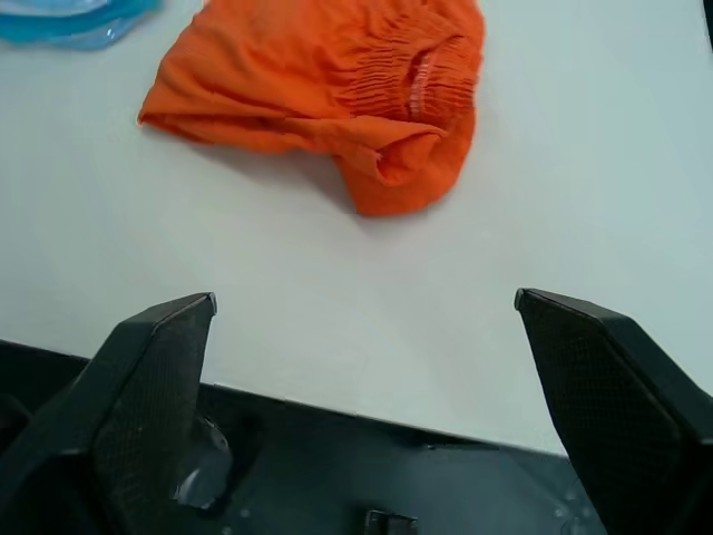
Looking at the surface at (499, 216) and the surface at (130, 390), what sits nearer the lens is the surface at (130, 390).
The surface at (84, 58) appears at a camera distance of 30 cm.
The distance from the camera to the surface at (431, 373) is 22 cm.
